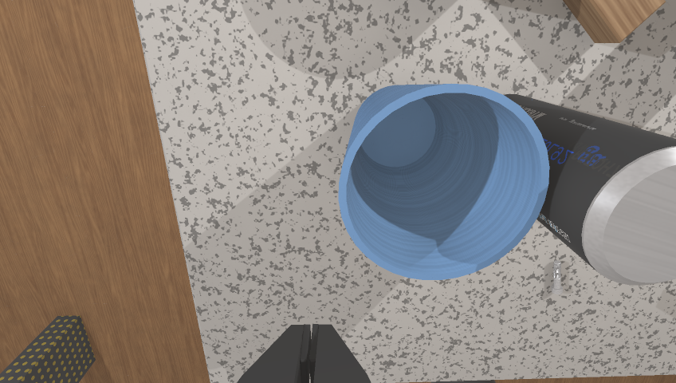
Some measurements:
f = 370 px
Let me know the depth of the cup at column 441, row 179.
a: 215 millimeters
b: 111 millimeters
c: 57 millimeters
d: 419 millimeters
a
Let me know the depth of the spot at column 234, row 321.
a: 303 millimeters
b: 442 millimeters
a
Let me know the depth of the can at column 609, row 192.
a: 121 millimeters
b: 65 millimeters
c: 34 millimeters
a
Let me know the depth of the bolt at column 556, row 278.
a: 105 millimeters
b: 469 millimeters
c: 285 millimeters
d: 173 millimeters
c
